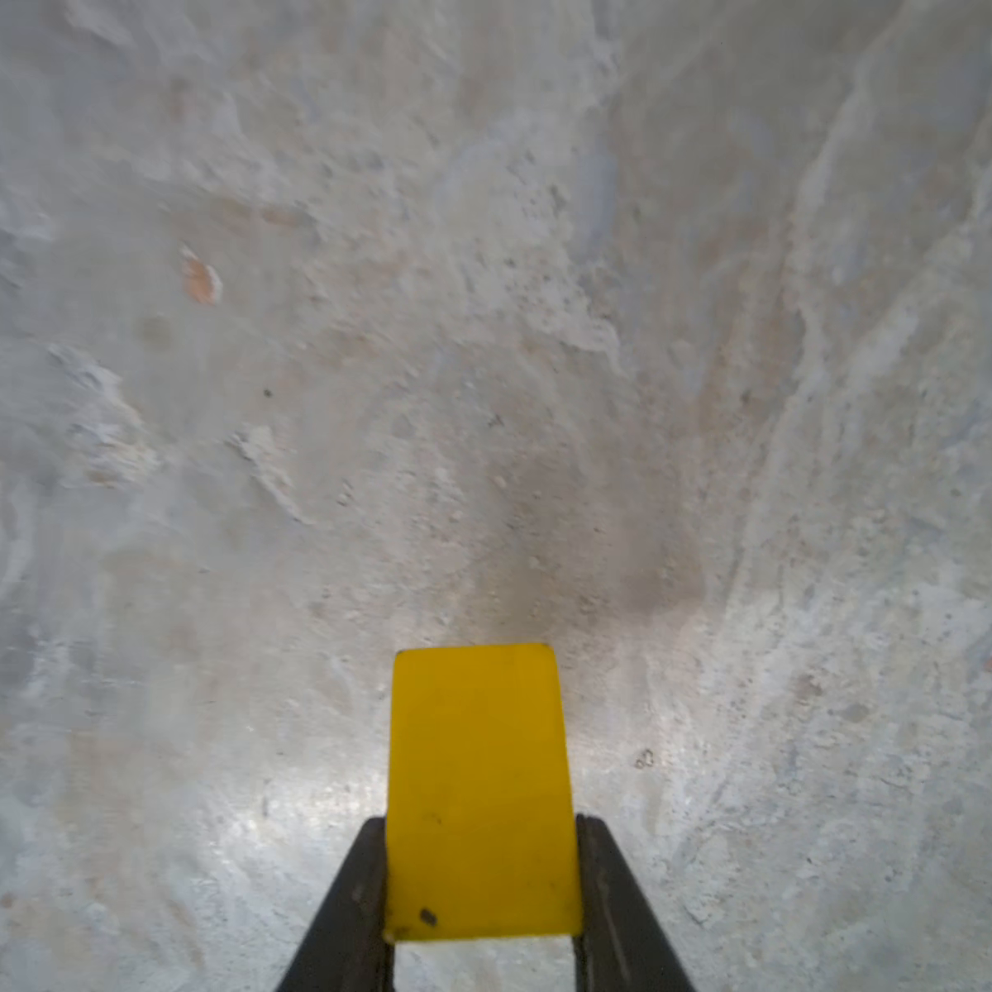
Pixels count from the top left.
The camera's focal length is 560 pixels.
In reality, the yellow block at (484, 859) is 29mm wide.
